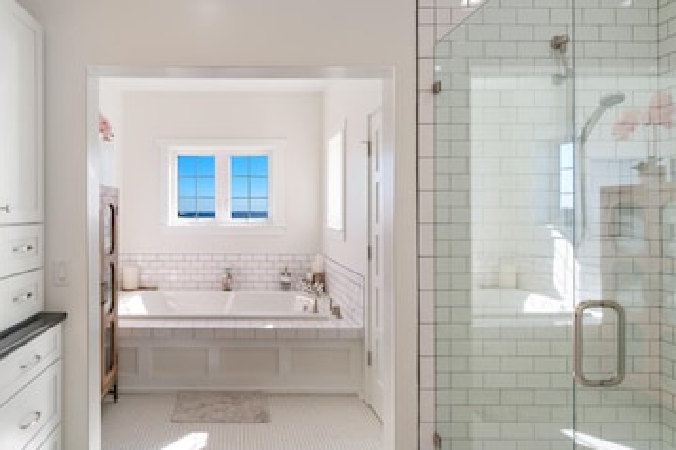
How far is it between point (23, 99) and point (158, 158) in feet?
13.5

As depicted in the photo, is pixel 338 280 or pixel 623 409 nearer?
pixel 623 409

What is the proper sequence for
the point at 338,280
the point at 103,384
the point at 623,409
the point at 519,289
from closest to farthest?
the point at 623,409
the point at 519,289
the point at 103,384
the point at 338,280

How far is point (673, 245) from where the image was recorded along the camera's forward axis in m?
2.32

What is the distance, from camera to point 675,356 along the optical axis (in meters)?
2.36

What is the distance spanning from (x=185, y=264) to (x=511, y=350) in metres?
4.61

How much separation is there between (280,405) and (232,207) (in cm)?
275

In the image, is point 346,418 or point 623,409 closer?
point 623,409

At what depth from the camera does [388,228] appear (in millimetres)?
3348

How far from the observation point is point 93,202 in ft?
10.3

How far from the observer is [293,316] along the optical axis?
222 inches

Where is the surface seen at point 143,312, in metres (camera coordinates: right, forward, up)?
(-1.89, 6.12, -0.84)

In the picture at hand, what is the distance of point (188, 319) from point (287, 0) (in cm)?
293

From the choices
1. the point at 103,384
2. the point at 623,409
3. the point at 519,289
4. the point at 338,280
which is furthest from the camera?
the point at 338,280

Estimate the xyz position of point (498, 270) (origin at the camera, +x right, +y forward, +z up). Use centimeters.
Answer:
(68, 296, -20)

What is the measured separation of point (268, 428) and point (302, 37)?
2.51 m

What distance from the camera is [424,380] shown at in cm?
325

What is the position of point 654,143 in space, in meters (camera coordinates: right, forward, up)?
(1.05, 2.43, 0.26)

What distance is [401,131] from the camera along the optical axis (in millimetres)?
3289

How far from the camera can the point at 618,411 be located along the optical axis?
7.87 ft

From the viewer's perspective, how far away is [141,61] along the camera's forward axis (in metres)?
3.11

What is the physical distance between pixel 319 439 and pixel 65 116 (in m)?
2.48
